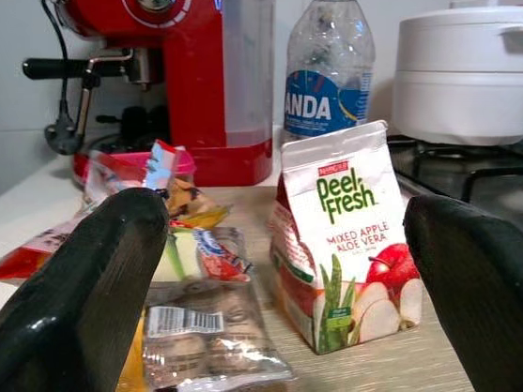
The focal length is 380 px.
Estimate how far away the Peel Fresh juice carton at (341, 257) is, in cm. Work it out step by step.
Real size ≈ 10.9 cm
Edge pixels: (316, 137), (360, 342)
Size in the image = √((360 − 316)² + (342 − 137)²) = 210 px
Distance = focal length × real size ÷ size in the image = 380 × 10.9 ÷ 210 = 19.7 cm
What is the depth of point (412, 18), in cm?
49.7
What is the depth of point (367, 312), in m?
0.196
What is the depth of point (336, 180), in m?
0.206
